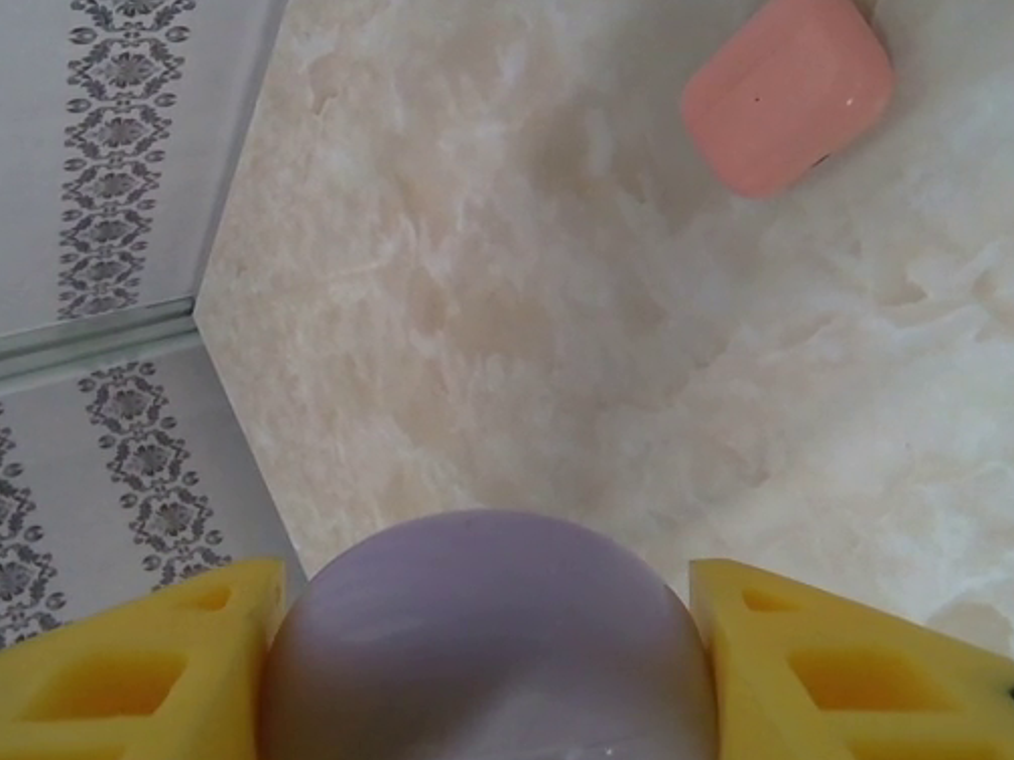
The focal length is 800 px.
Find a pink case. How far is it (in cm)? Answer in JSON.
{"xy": [799, 83], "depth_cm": 21.4}
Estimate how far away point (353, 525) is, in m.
0.57
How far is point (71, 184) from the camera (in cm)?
57.2
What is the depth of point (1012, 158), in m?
0.20
